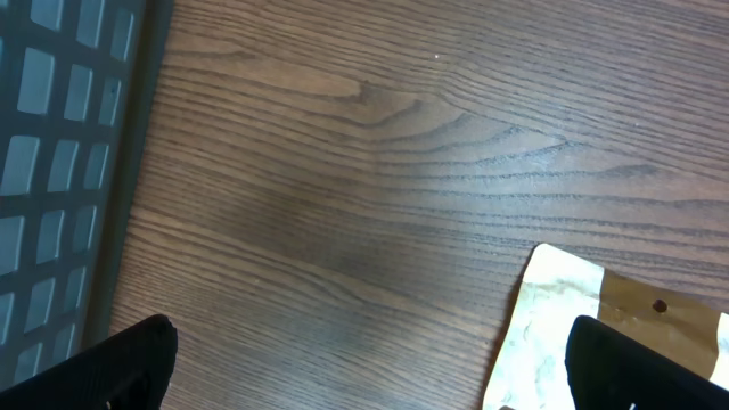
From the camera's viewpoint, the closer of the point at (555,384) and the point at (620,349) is the point at (620,349).
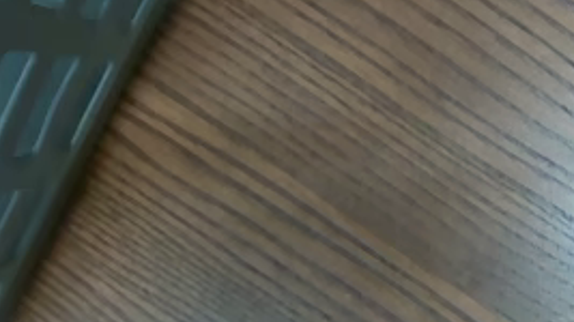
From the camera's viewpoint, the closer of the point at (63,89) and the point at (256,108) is the point at (63,89).
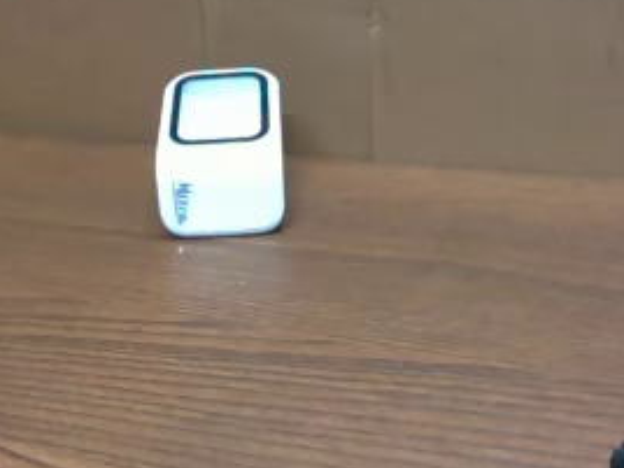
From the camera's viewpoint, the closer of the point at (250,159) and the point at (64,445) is the point at (64,445).
